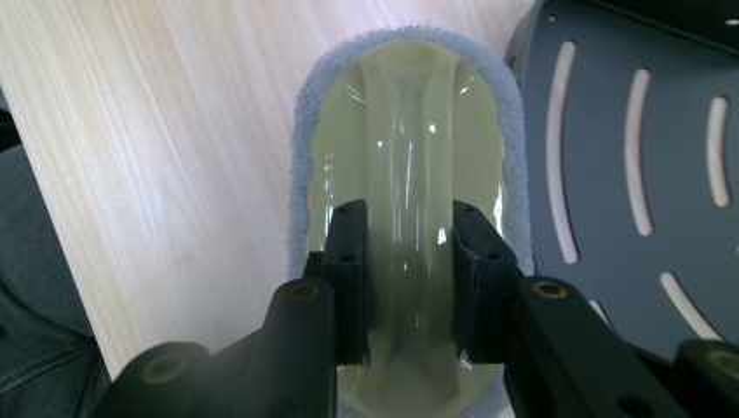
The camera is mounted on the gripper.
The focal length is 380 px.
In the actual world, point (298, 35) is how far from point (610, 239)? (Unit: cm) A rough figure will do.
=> The distance is about 20 cm.
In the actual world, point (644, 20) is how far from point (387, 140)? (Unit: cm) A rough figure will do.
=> The distance is about 19 cm.
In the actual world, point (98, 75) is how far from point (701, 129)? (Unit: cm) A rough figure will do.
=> The distance is about 34 cm.
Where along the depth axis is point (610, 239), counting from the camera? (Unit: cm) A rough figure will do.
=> Roughly 20 cm from the viewpoint.
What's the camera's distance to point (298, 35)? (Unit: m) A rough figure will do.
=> About 0.21 m from the camera.
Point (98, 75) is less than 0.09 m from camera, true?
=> No
